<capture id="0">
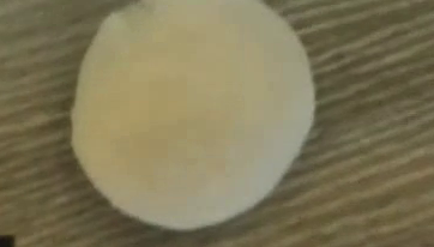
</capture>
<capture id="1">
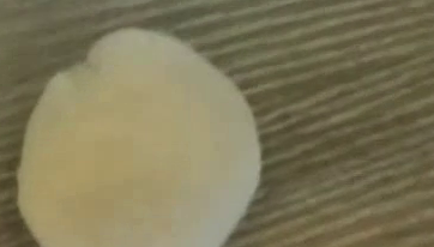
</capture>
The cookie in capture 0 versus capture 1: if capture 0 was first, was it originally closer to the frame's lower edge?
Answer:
no
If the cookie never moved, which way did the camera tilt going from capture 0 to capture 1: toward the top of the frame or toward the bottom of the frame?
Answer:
toward the top of the frame
